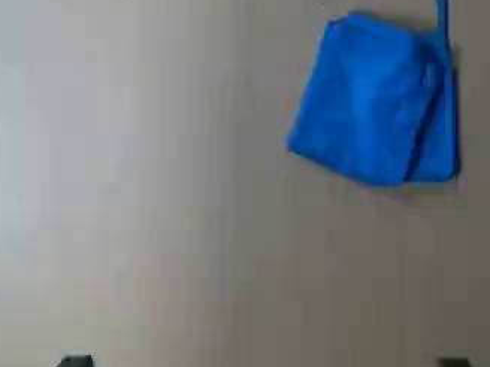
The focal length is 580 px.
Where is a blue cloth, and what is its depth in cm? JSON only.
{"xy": [375, 121], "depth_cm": 55.1}
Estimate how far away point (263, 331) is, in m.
0.620
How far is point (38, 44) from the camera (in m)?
0.555
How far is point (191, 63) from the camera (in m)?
0.560
